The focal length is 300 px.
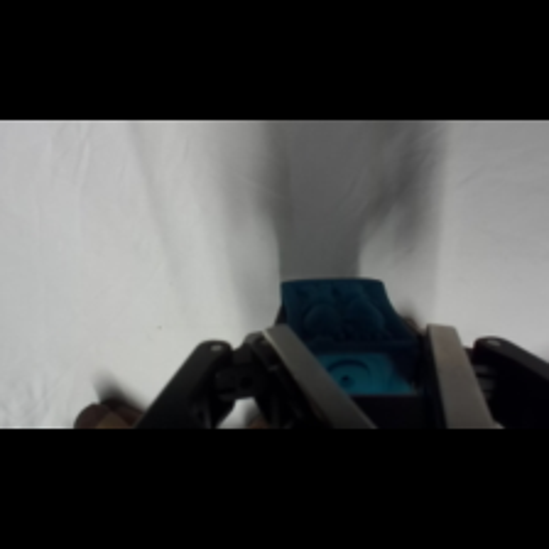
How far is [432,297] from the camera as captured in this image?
22.3 cm

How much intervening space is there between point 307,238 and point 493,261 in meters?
0.13

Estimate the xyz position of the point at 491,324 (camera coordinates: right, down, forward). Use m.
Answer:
(0.166, 0.036, 0.227)

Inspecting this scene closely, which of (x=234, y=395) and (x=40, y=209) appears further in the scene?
(x=40, y=209)

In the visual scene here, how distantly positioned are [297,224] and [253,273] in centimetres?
5.1

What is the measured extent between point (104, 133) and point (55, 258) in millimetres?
109

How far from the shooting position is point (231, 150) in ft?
0.65

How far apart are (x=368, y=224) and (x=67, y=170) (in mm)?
217

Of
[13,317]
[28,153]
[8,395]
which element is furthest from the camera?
[8,395]

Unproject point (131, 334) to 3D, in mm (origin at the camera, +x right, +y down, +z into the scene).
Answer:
(-126, 49, 259)

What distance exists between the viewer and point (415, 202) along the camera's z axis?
199mm

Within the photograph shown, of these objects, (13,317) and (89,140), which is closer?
(89,140)

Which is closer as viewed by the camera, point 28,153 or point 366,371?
point 366,371

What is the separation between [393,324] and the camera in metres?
0.13

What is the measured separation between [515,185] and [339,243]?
116 millimetres

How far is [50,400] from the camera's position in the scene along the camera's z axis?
0.30 meters

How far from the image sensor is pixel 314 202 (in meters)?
0.20

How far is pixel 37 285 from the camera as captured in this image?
9.79 inches

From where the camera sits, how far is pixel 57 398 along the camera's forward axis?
295 millimetres

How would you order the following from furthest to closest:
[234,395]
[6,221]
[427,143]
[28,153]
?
1. [6,221]
2. [28,153]
3. [427,143]
4. [234,395]

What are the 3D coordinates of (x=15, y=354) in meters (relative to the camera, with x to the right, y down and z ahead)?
(-0.244, 0.072, 0.279)

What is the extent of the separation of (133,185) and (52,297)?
5.06 inches

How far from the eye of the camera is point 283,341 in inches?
4.09
